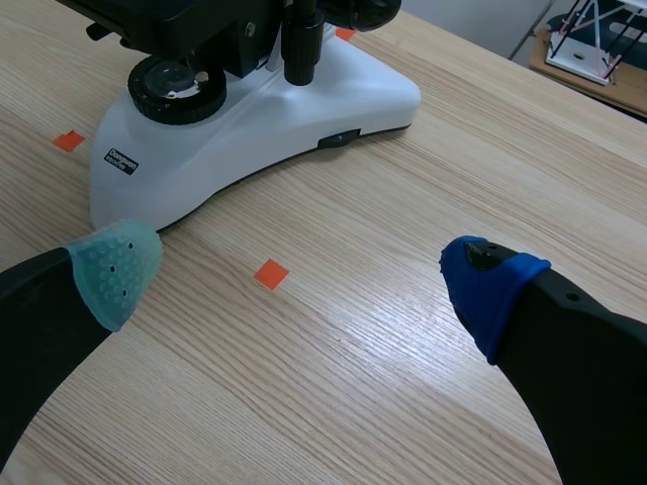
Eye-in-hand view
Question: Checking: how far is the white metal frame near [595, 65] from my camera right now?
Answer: 99.2 centimeters

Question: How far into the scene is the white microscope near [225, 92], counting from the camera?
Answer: 27.6 centimeters

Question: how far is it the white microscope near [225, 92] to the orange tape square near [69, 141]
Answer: 16.4 centimeters

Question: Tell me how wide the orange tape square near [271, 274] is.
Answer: 2.0 centimeters

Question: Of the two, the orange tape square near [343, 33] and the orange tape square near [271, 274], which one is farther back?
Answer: the orange tape square near [343, 33]

